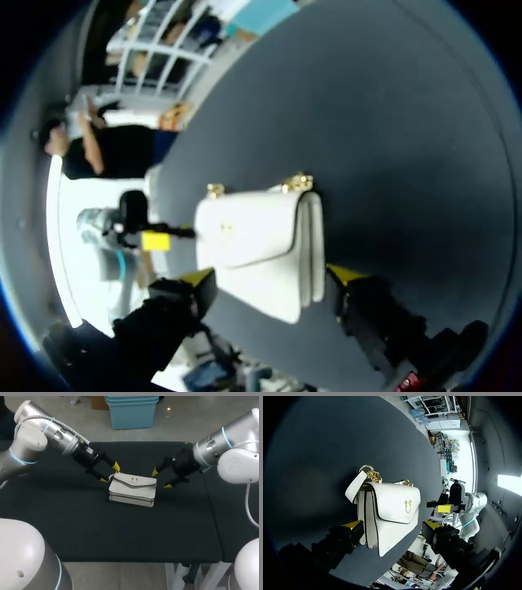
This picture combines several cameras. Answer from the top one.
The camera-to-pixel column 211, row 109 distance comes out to 353 mm.
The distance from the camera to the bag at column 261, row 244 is 166 mm.
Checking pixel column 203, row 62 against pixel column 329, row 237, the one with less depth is pixel column 329, row 237.
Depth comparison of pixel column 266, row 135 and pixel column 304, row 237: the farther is pixel column 266, row 135.
